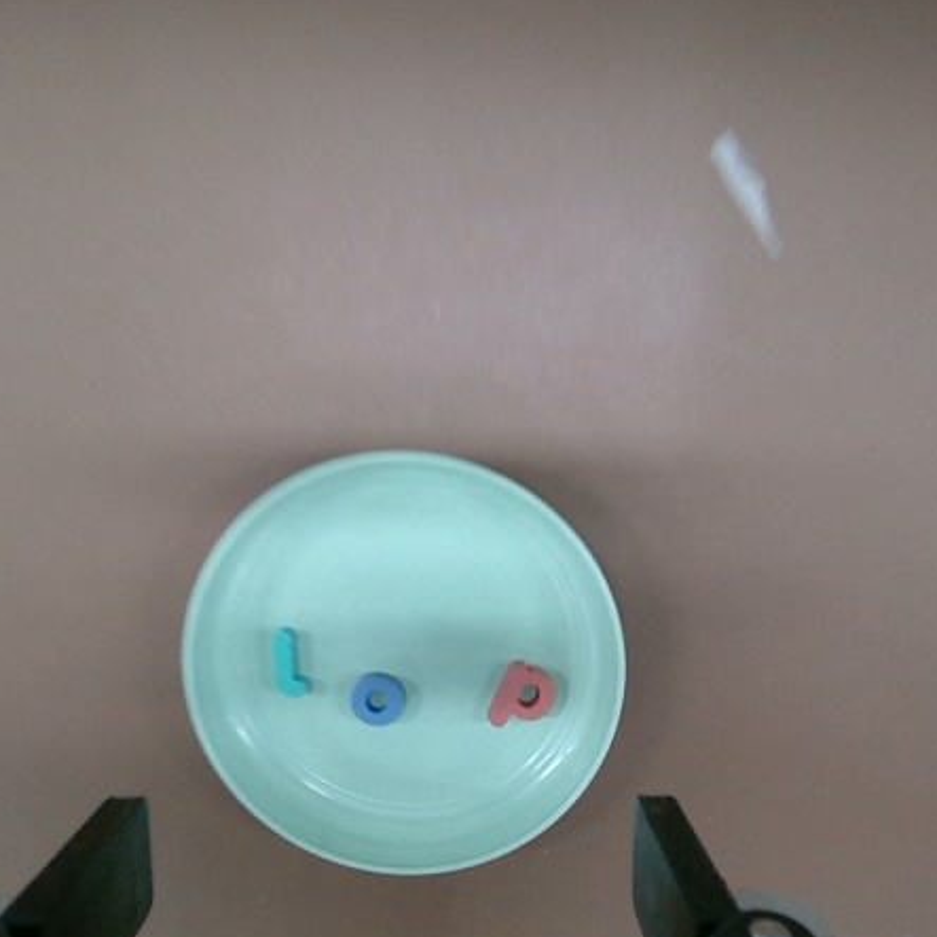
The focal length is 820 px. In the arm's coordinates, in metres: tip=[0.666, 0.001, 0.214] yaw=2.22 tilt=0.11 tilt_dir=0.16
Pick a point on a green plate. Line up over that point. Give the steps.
Green plate: at (413, 567)
Where the gripper would land: (449, 549)
Gap right in the image ≈ -0.017 m
Gap up in the image ≈ -0.009 m
Image right, in the arm's axes = (cos(yaw), sin(yaw)) = (cos(2.22), sin(2.22)) = (-0.605, 0.797)
Image up, in the arm's axes = (-sin(yaw), cos(yaw)) = (-0.797, -0.605)
Move = gap right × image right + gap up × image up = -0.017 × (-0.605, 0.797) + (-0.009) × (-0.797, -0.605) = (0.017, -0.008) m
Target = tip + move = (0.666, 0.001) + (0.017, -0.008) = (0.683, -0.007) m
Length of the move = √(0.017² + (-0.008)²) = 0.019 m
Lined up already (within 0.02 m)? 0.019 < 0.02, so yes
